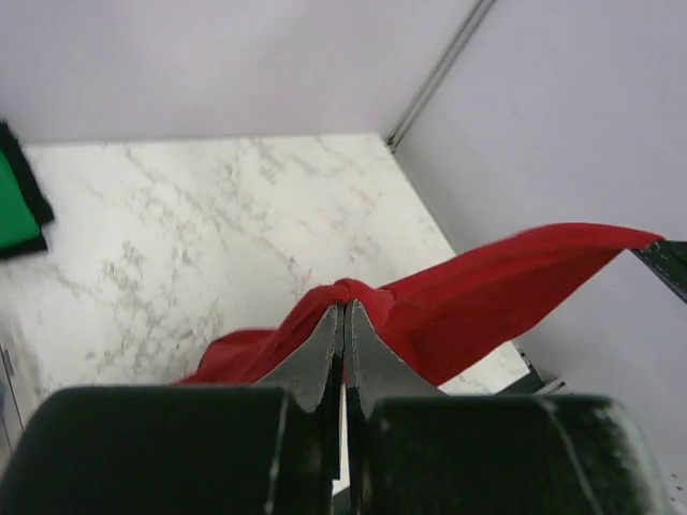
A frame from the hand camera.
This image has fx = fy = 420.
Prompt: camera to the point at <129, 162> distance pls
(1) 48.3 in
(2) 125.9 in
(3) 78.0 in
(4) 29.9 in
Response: (4) 29.9 in

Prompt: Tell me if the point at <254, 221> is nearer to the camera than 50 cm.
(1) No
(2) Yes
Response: (1) No

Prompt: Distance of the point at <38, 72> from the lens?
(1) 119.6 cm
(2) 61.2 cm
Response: (2) 61.2 cm

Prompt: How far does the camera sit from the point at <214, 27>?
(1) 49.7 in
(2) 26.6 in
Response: (2) 26.6 in

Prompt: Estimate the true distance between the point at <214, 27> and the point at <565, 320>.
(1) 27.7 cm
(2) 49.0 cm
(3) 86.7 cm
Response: (3) 86.7 cm

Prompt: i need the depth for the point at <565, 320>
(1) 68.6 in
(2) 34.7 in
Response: (2) 34.7 in

